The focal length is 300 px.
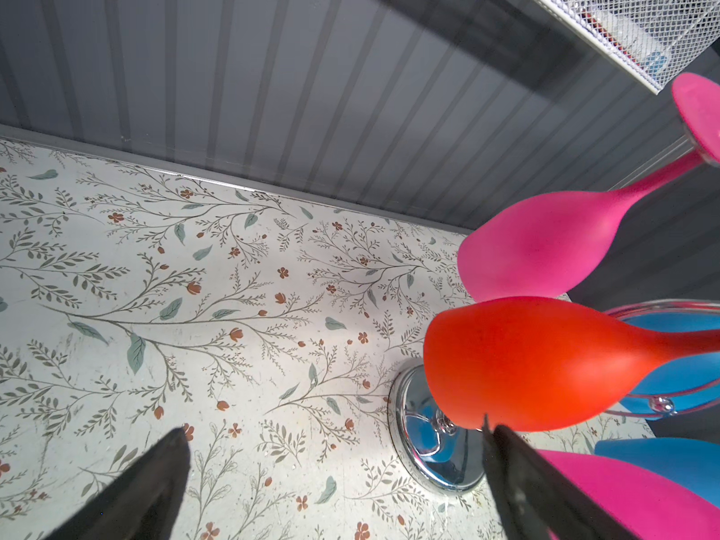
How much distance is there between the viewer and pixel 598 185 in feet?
2.454

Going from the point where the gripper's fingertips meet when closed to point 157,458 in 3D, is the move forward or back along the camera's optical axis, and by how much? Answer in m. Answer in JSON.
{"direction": "back", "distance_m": 0.019}

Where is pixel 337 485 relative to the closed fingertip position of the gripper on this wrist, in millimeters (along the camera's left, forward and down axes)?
(17, 222, 160)

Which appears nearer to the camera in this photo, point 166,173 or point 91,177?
point 91,177

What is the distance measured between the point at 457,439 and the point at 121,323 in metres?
0.412

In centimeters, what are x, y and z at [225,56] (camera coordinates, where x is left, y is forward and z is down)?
(17.0, 36.8, -25.0)

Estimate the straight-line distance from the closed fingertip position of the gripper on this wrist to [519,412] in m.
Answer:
0.135

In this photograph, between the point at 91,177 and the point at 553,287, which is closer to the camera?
the point at 553,287

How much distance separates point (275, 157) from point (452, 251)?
1.288 ft

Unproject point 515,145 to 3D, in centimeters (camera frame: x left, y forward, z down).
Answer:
(-28.8, 59.3, -21.8)

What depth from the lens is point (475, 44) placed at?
42.8 centimetres

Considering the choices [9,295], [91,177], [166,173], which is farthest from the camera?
[166,173]

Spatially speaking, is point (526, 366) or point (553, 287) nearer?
point (526, 366)

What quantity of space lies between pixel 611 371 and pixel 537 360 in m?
0.031

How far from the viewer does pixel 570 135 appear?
1.982 ft

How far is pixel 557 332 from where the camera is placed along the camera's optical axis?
0.172 m

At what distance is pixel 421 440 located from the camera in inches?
14.56

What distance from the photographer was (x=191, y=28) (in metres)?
0.338

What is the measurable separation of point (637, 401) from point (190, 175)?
1.828 feet

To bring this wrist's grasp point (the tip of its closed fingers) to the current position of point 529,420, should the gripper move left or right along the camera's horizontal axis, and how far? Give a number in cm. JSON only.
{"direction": "right", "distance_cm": 10.4}

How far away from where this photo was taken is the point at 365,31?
0.385 m

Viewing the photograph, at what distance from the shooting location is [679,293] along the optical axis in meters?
0.673

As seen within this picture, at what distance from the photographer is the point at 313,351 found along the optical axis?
0.383 m

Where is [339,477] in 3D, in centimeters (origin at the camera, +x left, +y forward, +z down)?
(2.3, 32.1, 20.6)

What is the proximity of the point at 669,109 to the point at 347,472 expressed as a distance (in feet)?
2.630

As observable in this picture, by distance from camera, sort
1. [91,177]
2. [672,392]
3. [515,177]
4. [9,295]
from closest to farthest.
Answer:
1. [672,392]
2. [9,295]
3. [91,177]
4. [515,177]

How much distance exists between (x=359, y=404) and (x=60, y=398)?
296mm
